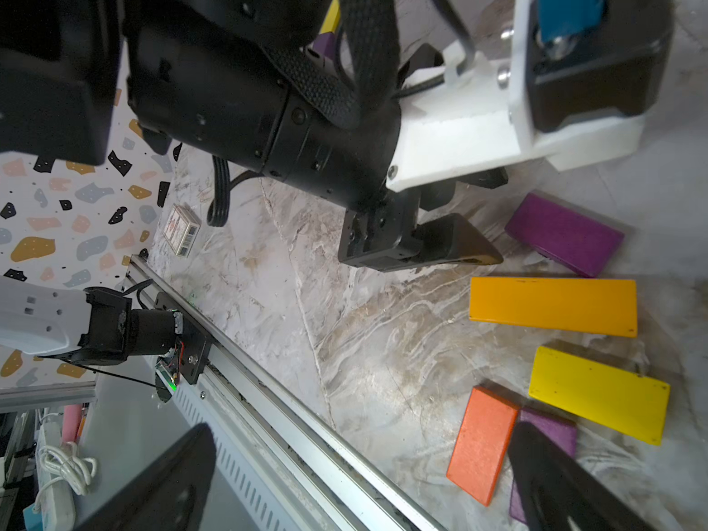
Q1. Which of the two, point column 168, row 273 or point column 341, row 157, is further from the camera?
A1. point column 168, row 273

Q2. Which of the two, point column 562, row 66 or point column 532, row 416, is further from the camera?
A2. point column 532, row 416

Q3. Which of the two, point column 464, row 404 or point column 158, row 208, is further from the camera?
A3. point column 158, row 208

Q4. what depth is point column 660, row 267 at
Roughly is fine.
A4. approx. 168 mm

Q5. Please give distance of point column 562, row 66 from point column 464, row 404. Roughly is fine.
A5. approx. 203 mm

